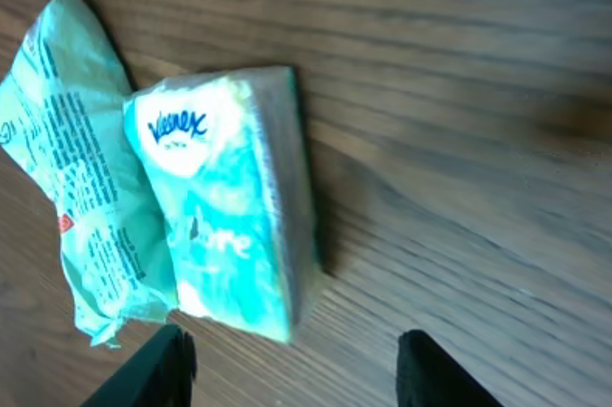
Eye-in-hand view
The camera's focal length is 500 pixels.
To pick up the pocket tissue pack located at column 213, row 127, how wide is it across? Just about 4.5 cm.
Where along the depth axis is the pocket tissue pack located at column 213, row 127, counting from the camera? 13.1 cm from the camera.
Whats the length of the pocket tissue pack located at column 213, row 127 About 7.3 cm.
